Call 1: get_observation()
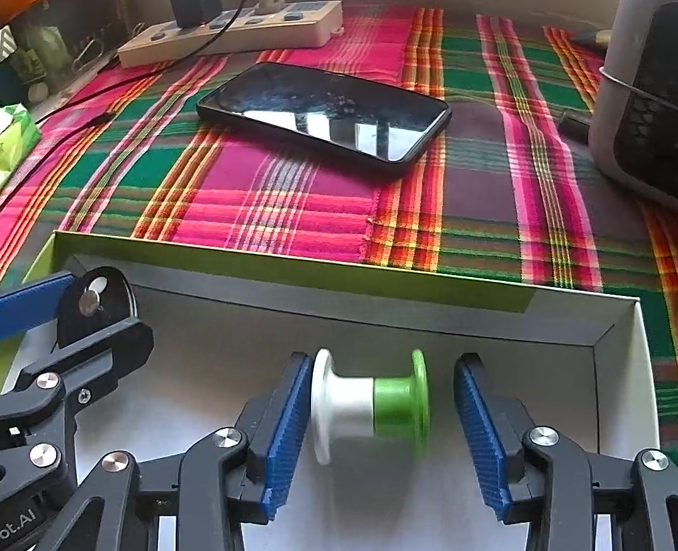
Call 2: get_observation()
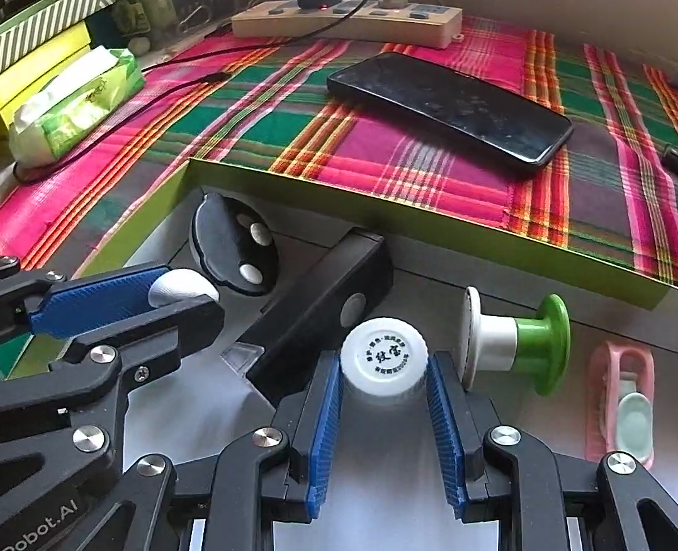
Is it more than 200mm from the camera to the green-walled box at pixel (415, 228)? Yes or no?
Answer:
no
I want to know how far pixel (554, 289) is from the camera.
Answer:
roughly 121mm
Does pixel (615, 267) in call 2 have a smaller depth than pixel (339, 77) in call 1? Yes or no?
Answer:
yes
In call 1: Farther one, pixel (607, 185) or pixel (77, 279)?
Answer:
pixel (607, 185)
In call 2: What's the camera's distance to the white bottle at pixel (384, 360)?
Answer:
roughly 113mm
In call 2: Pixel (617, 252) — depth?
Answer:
roughly 147mm
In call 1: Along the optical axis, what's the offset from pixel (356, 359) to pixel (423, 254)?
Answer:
roughly 25mm
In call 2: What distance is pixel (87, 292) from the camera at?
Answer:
roughly 109mm
